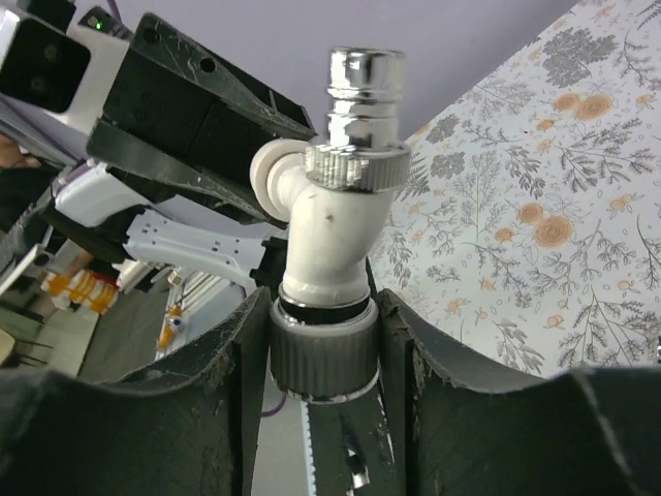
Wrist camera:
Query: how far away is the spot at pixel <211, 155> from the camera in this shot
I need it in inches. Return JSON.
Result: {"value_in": 9.8}
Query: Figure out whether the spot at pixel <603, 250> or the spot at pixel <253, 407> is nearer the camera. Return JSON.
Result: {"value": "spot at pixel <253, 407>"}
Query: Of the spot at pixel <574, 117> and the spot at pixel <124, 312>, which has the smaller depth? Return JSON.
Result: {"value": "spot at pixel <574, 117>"}
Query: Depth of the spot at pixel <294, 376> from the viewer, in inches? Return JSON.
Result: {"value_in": 4.9}
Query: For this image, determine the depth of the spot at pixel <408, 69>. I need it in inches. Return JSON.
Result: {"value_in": 28.2}
